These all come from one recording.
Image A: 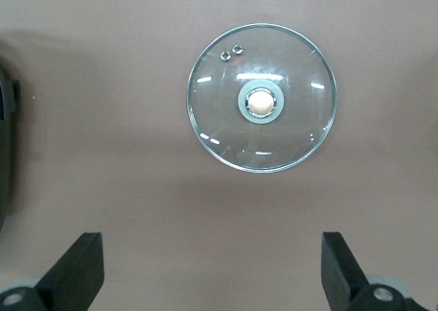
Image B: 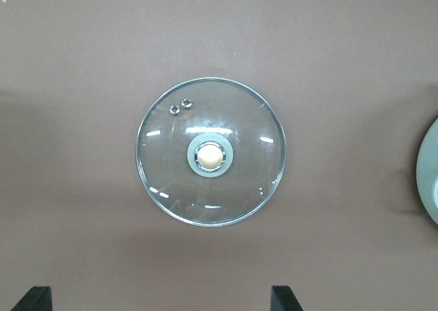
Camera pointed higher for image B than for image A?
yes
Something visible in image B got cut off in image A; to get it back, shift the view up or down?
up
